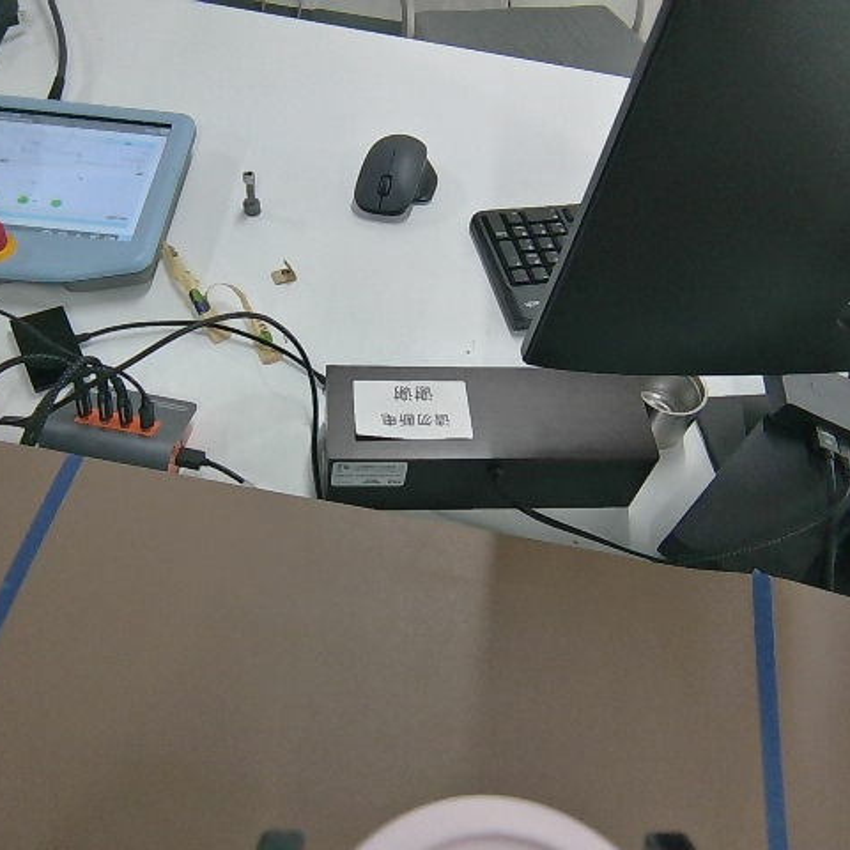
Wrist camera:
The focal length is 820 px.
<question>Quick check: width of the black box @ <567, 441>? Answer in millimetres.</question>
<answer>Roughly 99 millimeters.</answer>
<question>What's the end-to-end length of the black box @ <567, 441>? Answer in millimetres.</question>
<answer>Maybe 226 millimeters.</answer>
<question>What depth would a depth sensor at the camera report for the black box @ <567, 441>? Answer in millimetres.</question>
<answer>560 millimeters, roughly.</answer>
